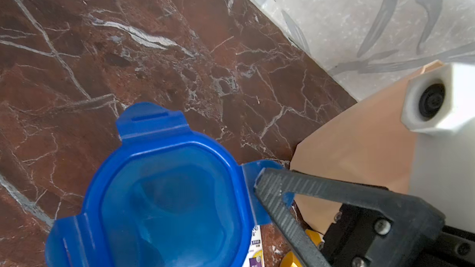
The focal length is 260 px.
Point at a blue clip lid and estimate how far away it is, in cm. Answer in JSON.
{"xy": [152, 248], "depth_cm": 13.2}
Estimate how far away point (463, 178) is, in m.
0.131
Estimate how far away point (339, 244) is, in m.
0.148
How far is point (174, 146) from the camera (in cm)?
13.5
